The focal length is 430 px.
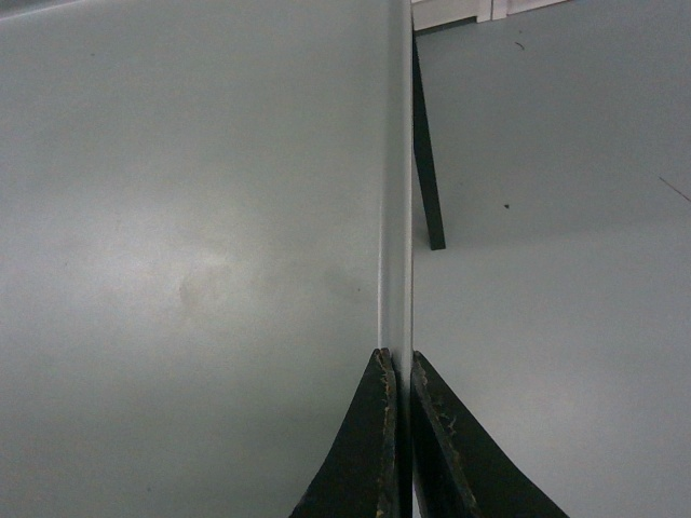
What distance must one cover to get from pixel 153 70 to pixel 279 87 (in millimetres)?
47

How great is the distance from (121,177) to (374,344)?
0.096 meters

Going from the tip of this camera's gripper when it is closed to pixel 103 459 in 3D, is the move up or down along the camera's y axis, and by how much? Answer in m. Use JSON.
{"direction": "down", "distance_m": 0.028}

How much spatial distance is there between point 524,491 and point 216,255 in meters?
0.094

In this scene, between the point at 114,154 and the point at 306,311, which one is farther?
the point at 114,154

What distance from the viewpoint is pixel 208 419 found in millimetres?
109

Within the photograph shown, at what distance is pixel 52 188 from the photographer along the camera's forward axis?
141 mm

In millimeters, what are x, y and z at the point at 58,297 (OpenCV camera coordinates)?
(-88, 9, 129)

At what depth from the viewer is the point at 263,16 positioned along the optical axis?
146 millimetres

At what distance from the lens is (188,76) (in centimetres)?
14.4

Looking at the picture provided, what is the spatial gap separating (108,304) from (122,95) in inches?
2.87

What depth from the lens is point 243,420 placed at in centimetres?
10.8

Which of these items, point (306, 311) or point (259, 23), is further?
point (259, 23)

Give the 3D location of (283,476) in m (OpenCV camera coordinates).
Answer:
(-0.017, 0.050, 0.103)

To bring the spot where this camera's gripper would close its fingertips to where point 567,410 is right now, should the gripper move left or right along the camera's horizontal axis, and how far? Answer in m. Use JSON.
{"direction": "right", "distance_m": 0.412}

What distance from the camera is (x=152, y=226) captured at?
0.128m

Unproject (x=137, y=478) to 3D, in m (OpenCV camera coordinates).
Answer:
(-0.055, 0.054, 0.110)

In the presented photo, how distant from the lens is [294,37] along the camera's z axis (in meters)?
0.141

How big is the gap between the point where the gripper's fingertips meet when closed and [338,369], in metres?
0.014

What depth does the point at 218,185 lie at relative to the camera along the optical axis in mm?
128

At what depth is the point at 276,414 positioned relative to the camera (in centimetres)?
10.6

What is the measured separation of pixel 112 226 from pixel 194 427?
6.6 centimetres

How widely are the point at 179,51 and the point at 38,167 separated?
0.062m

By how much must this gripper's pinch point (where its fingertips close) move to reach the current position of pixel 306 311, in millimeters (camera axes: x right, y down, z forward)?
(-21, -11, 11)
